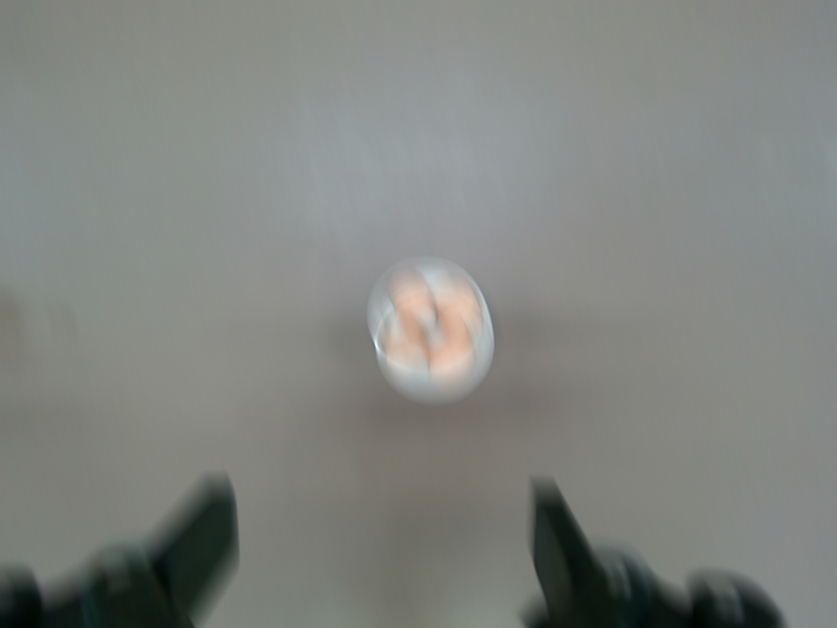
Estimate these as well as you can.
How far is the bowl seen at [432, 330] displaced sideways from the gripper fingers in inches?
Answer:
right by 1.0
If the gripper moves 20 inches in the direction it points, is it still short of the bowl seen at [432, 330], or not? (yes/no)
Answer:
No.
